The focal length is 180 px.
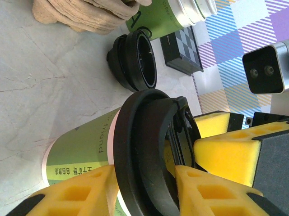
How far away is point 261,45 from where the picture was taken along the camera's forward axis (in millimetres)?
545

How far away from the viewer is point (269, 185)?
0.100 m

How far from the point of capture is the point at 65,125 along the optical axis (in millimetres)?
182

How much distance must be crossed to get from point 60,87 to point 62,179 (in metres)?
0.097

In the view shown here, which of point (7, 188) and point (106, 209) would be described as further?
point (7, 188)

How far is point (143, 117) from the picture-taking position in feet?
0.332

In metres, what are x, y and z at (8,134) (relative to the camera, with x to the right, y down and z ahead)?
(-0.106, 0.020, 0.140)

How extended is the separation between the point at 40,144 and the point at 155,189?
0.121 meters

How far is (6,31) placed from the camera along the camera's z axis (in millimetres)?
156

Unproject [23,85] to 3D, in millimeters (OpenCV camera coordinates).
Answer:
(-106, -20, 157)

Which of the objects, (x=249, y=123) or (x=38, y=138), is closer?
(x=38, y=138)

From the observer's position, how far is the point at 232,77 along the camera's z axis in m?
0.594

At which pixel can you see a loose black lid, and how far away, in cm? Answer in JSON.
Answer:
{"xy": [136, 59], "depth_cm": 22.5}

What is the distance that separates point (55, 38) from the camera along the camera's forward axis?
0.641ft

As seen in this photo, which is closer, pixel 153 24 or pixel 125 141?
pixel 125 141

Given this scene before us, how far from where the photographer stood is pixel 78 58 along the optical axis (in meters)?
0.215

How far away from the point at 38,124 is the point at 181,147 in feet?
0.420

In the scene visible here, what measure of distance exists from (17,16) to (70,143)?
134 mm
